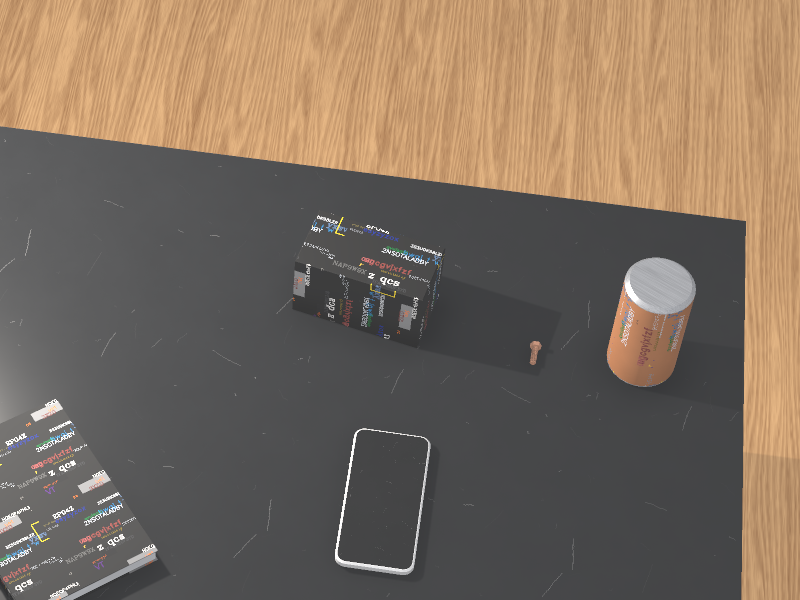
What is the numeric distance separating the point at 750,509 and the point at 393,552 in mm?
1100

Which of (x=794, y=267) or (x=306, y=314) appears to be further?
(x=794, y=267)

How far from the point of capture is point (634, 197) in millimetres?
3339

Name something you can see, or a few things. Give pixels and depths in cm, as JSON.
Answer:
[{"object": "can", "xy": [650, 321], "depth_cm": 208.3}, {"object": "box", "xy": [367, 278], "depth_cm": 212.7}]

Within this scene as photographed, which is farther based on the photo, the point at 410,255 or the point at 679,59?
the point at 679,59

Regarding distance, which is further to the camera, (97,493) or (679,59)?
(679,59)

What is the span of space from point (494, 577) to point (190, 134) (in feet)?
4.815

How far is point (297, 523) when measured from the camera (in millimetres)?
2044

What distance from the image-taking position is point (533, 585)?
2.023 meters

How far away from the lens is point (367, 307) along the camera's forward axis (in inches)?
84.69

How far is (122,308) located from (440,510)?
0.372m

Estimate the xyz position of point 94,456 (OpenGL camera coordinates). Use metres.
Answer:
(-0.276, -0.141, -2.053)

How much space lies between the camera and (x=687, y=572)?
6.702 ft

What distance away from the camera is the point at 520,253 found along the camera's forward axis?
2.257m

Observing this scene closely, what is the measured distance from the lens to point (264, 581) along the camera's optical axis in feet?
6.577

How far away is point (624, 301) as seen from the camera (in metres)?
2.096

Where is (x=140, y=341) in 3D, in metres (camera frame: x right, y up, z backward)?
(-0.246, -0.039, -2.156)

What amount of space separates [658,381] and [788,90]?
143.9cm
